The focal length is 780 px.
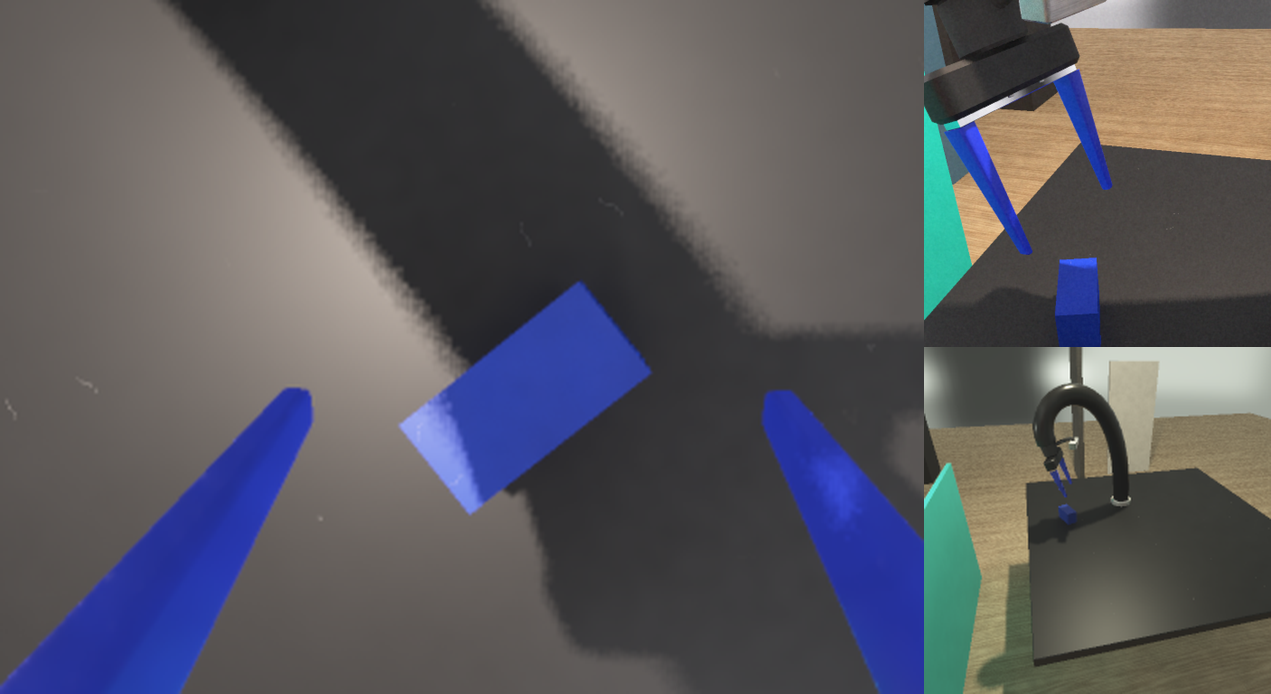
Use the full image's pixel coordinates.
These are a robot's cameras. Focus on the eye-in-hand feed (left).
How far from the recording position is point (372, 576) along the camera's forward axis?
341mm

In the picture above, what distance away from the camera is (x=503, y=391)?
0.275 meters

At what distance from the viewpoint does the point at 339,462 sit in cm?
33.9

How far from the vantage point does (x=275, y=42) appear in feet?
1.074

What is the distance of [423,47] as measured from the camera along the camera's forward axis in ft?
1.039

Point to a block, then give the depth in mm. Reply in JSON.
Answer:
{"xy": [527, 396], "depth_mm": 273}

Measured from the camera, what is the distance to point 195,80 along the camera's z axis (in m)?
0.335

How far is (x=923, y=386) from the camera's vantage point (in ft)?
0.963
